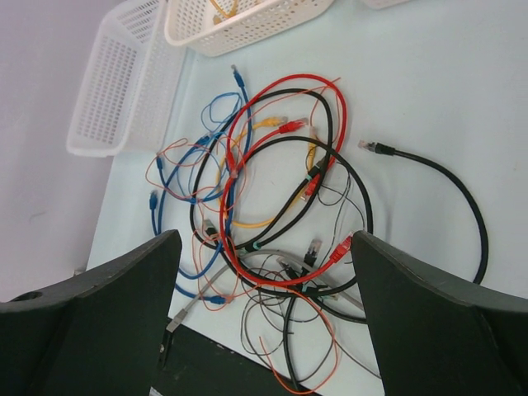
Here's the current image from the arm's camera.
forward reach from fingertips to the red plug near column 290, row 127: 303 millimeters
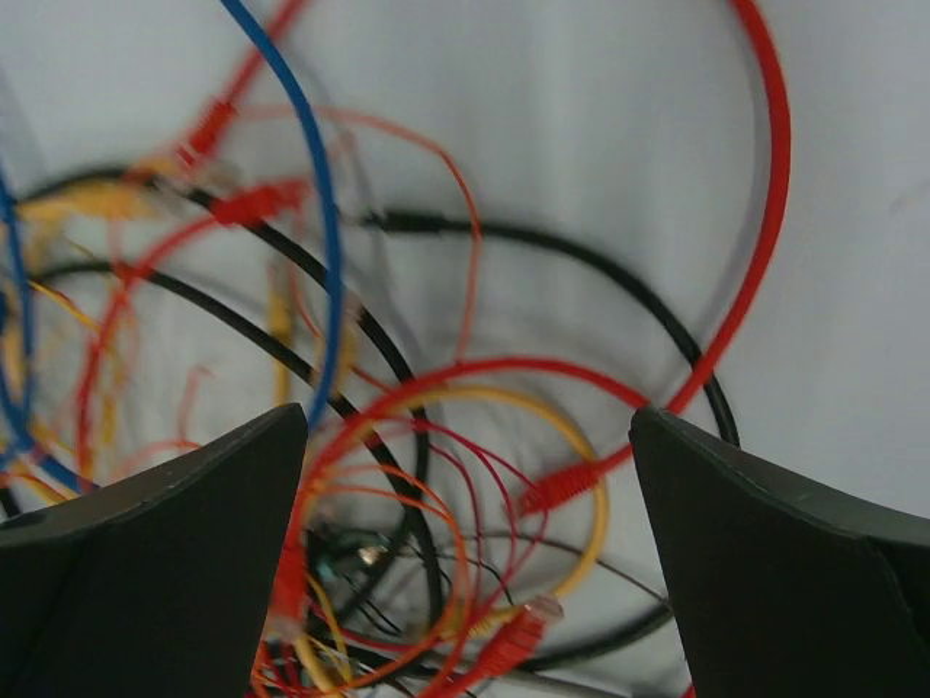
forward reach from fingertips to the red plug near column 573, row 480: 21 millimeters
